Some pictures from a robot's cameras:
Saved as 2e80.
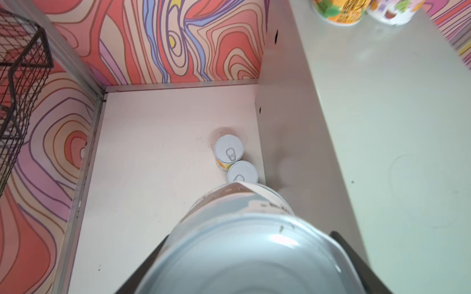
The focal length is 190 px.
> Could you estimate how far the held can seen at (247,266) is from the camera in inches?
2.5
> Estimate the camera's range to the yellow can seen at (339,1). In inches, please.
8.7
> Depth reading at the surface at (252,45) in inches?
22.4
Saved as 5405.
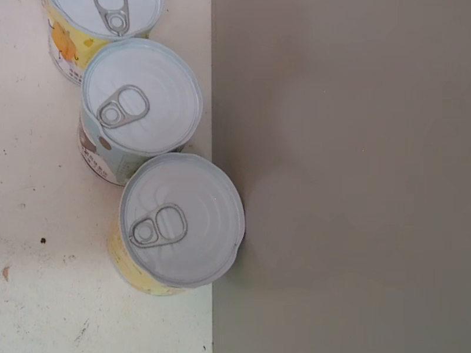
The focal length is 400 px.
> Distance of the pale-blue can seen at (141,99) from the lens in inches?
9.4
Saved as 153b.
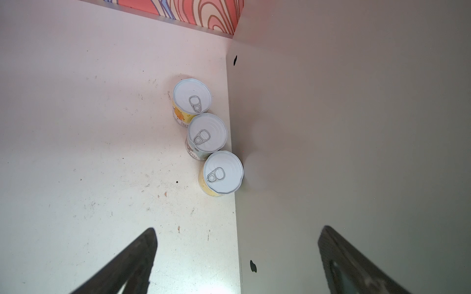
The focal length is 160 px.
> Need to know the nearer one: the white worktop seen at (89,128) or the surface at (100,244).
surface at (100,244)
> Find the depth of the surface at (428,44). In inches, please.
3.4
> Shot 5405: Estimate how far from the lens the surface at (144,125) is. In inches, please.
9.3
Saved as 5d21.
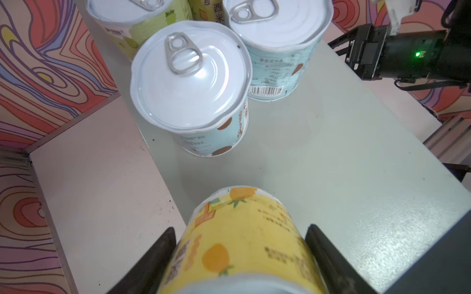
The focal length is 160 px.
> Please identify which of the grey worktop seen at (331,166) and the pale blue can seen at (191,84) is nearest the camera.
pale blue can
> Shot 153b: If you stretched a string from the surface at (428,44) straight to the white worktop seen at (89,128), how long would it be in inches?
16.8
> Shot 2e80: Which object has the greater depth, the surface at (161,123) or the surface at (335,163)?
surface at (161,123)
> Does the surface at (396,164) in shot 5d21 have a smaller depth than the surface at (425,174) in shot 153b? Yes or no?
No.
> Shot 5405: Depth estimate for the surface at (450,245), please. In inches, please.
4.6
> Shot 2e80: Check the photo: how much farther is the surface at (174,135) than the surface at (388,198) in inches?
16.1
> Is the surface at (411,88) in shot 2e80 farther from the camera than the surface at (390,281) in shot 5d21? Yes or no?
Yes.
